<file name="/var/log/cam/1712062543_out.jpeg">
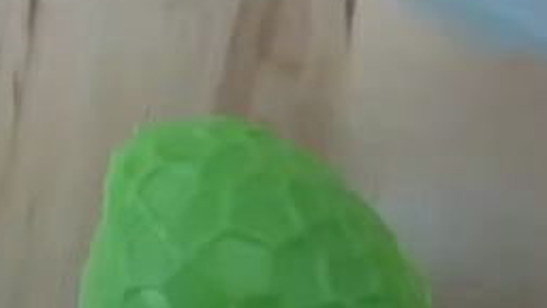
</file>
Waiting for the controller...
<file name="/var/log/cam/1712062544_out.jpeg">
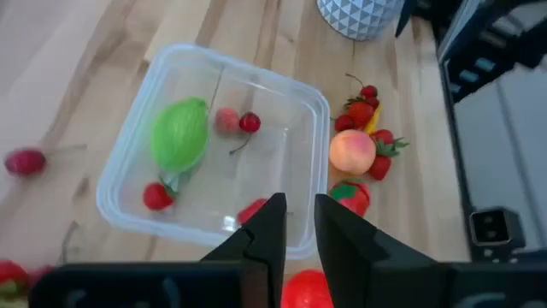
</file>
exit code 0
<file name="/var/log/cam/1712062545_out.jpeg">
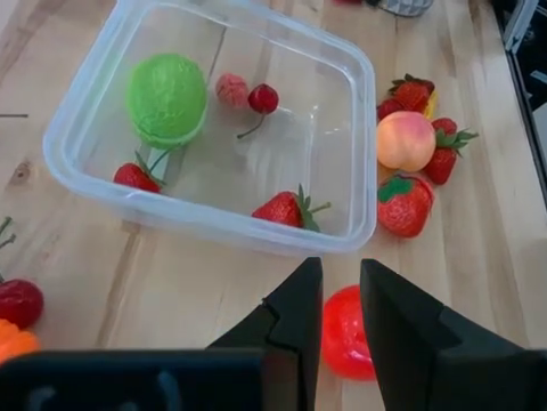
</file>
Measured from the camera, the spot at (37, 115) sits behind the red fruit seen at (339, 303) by 1.5 in.
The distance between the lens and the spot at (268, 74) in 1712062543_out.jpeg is 4.8 in.
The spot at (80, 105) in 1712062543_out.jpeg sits 4.8 in from the camera.
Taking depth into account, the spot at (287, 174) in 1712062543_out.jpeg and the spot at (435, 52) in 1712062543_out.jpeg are 1.9 in apart.
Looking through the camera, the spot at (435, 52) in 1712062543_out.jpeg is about 4.8 in away.
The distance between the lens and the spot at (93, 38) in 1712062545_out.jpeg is 11.5 in.
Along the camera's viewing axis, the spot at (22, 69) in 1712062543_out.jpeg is 4.8 in out.
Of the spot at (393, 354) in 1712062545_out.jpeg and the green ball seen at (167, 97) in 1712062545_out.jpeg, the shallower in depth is the spot at (393, 354) in 1712062545_out.jpeg.
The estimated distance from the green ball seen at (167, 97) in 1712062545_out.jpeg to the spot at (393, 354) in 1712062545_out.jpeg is 7.9 in.
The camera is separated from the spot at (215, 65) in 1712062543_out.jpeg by 4.8 in.
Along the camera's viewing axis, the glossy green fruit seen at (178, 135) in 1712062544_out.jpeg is 9.2 in out.
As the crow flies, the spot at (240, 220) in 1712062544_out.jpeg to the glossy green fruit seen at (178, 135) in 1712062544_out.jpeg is 3.8 in.
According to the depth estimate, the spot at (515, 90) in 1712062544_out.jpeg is 76.7 in from the camera.
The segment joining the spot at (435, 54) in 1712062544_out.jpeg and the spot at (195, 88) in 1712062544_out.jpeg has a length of 17.9 in.
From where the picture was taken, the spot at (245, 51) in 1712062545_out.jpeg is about 13.1 in away.
